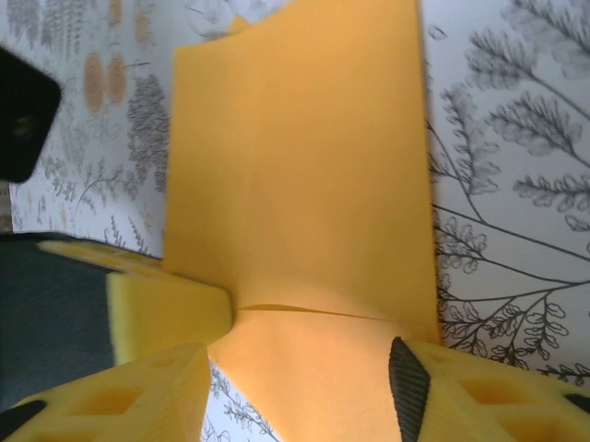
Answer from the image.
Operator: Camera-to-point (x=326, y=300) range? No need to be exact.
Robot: 11 cm
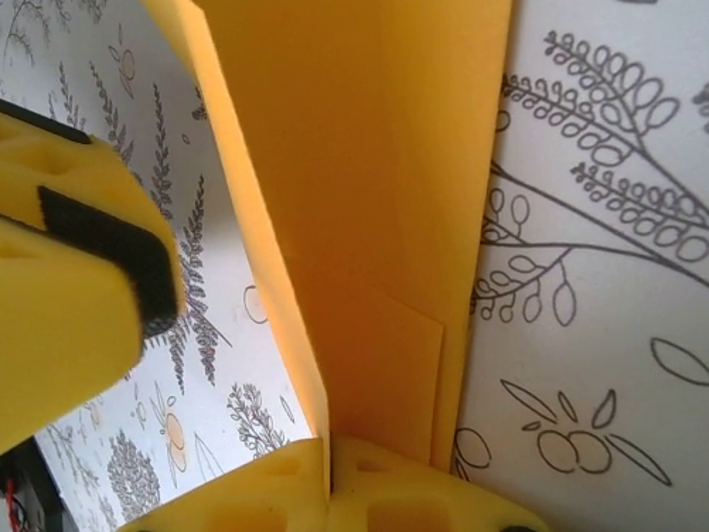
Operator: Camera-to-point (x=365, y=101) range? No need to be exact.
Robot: 7 cm
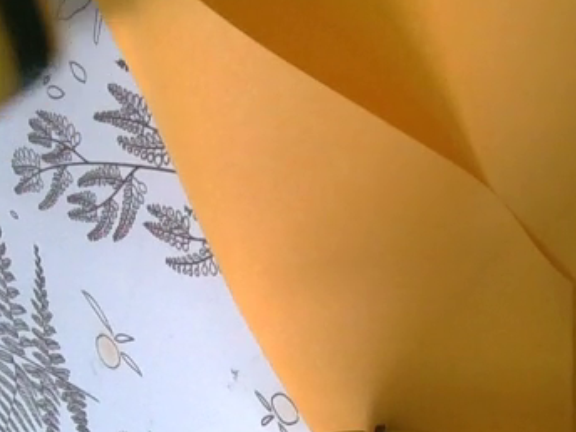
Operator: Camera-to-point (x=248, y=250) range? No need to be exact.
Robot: 10 cm
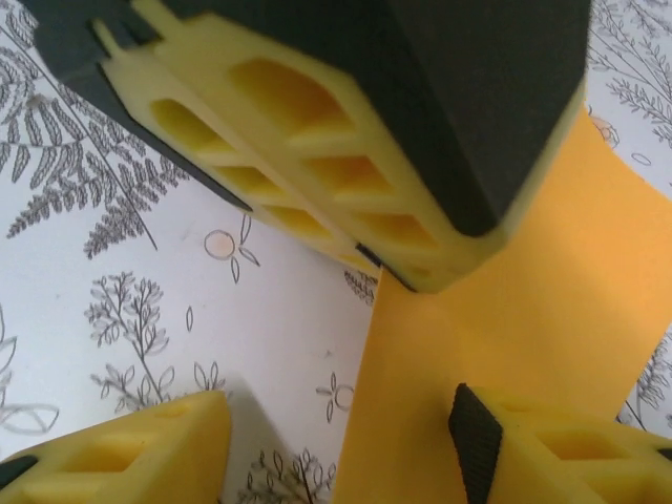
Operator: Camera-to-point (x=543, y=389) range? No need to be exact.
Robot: 11 cm
